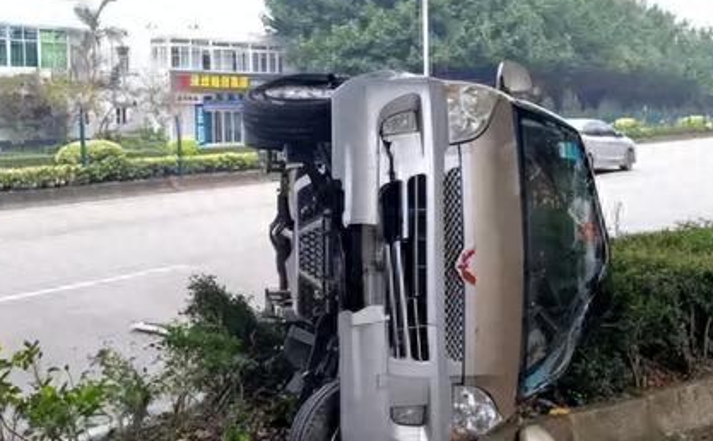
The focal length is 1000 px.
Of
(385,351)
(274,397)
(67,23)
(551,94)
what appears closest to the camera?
(385,351)

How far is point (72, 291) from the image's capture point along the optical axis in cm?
971

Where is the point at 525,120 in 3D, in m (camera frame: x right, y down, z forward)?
(0.67, -0.40, 3.96)

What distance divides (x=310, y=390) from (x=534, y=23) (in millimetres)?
47043

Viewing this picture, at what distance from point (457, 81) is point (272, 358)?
4.89 ft

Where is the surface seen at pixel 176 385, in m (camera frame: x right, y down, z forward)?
(-0.68, 0.62, 3.77)

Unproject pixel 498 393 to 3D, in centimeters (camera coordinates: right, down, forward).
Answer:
(53, 65, 373)

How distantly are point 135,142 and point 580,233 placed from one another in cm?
3001

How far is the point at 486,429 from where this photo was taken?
370 cm

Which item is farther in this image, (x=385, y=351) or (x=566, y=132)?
(x=566, y=132)

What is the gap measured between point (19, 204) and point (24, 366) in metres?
18.4

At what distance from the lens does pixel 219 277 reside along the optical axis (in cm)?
1028

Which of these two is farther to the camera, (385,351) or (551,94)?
(551,94)

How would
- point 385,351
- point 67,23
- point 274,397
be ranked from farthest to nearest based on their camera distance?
1. point 67,23
2. point 274,397
3. point 385,351

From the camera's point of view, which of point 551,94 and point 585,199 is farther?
point 551,94

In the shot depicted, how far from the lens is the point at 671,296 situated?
16.2 ft

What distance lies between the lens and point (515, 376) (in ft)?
12.6

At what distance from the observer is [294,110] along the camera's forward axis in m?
4.23

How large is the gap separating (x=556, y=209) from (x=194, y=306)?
1673 mm

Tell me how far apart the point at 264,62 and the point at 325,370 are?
46589 mm

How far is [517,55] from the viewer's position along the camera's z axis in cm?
4881

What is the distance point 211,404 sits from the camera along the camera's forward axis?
12.7 ft

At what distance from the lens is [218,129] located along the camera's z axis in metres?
42.1
